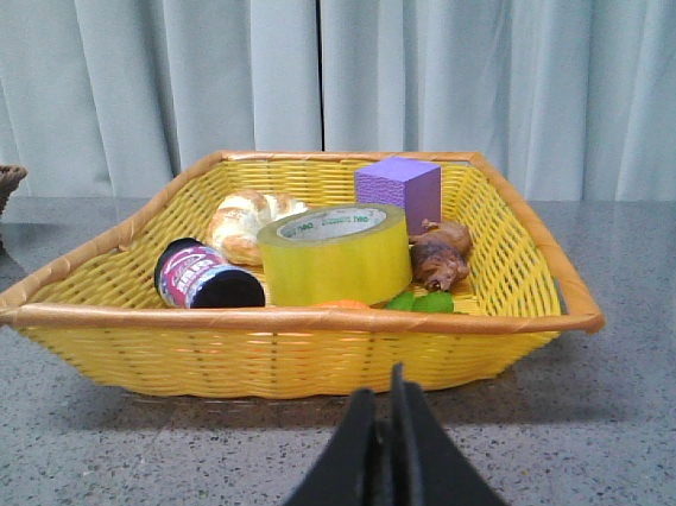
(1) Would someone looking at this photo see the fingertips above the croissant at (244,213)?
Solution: no
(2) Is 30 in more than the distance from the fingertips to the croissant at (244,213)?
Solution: yes
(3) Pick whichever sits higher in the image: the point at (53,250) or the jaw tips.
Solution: the point at (53,250)
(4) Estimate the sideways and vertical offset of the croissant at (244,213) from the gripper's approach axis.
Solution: left by 4.6 in / down by 2.2 in
